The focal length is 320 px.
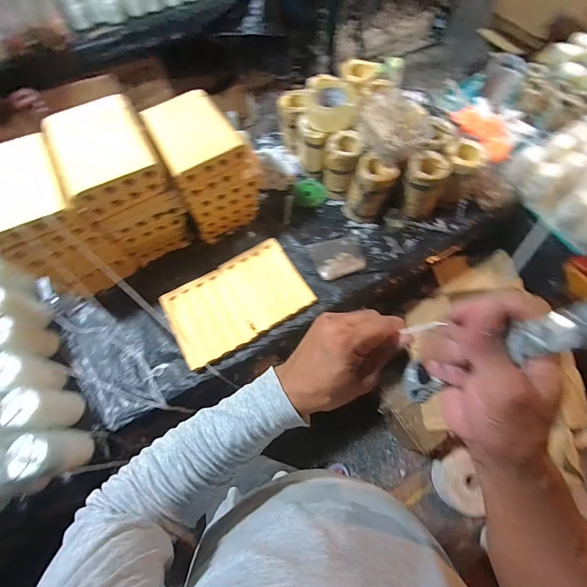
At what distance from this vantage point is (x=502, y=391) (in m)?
0.208

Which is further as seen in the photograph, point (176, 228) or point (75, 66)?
point (75, 66)

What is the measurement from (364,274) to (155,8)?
1.498m

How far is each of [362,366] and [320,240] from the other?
58.8 centimetres

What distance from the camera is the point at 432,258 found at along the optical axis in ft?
2.929

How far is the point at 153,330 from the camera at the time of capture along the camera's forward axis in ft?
2.467

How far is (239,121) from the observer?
1886mm

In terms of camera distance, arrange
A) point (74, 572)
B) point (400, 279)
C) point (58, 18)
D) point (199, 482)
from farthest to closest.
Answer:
point (58, 18) > point (400, 279) > point (199, 482) > point (74, 572)

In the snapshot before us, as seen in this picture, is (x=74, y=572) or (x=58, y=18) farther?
(x=58, y=18)

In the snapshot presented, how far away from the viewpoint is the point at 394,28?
201.1 cm

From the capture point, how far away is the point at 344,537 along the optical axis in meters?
0.269

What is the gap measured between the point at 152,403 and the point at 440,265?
825 mm

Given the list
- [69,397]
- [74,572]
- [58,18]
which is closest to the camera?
[74,572]

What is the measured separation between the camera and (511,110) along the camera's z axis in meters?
0.982

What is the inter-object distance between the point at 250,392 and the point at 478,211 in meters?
0.794

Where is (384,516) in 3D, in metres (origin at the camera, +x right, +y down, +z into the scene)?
(0.089, 0.217, 0.311)

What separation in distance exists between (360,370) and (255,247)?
1.934 ft

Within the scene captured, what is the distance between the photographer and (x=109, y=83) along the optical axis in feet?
4.211

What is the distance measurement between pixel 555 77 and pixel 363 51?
50.94 inches

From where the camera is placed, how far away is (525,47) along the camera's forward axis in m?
1.626

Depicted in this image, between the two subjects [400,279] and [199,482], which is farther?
[400,279]

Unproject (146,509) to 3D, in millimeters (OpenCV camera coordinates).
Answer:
(-135, 199, 295)

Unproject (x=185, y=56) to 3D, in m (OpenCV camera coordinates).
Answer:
(-0.525, -1.154, 1.560)
